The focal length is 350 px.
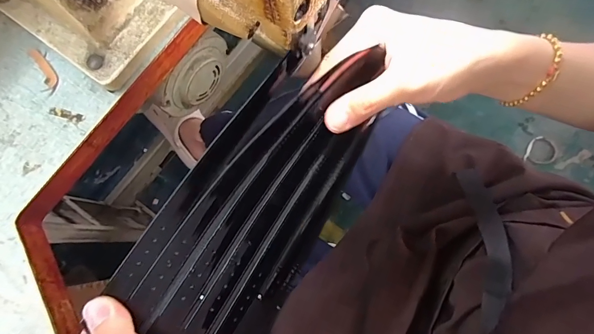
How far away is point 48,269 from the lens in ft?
1.128

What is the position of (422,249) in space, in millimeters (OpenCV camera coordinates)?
(159, 104, 444)

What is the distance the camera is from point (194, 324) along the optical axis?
0.212 m

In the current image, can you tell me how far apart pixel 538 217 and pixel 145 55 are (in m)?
0.472

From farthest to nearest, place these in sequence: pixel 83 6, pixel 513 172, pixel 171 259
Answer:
pixel 513 172
pixel 83 6
pixel 171 259

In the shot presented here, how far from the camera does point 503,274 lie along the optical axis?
36.2 centimetres

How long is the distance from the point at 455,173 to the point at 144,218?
85.0cm

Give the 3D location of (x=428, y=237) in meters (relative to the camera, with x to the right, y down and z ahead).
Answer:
(0.166, 0.089, 0.443)

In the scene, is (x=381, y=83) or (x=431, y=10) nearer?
(x=381, y=83)

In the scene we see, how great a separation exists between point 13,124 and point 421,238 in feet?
1.551

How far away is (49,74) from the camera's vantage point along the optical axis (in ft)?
1.186

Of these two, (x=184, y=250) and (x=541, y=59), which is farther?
(x=541, y=59)

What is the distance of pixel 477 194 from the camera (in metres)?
0.446

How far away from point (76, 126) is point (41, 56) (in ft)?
0.292

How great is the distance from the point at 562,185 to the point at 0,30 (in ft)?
2.262

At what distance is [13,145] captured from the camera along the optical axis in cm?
35.0

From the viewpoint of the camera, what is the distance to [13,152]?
34.8 centimetres

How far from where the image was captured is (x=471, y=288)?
376 mm

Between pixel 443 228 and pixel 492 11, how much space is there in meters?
1.044

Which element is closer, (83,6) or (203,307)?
(203,307)

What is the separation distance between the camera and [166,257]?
0.204 metres

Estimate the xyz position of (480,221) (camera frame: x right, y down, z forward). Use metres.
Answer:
(0.210, 0.063, 0.401)

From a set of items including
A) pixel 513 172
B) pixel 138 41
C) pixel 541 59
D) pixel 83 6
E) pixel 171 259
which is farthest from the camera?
pixel 513 172
